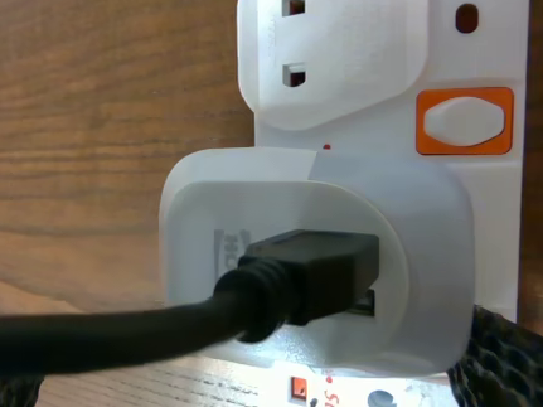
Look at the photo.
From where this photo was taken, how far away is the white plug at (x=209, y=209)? Looks like 8.9 centimetres.
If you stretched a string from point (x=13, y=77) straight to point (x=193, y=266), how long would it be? roughly 16.0 centimetres
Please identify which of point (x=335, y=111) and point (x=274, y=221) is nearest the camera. Point (x=274, y=221) is closer to the camera.
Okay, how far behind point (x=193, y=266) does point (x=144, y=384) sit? Around 8.1 centimetres, I think.
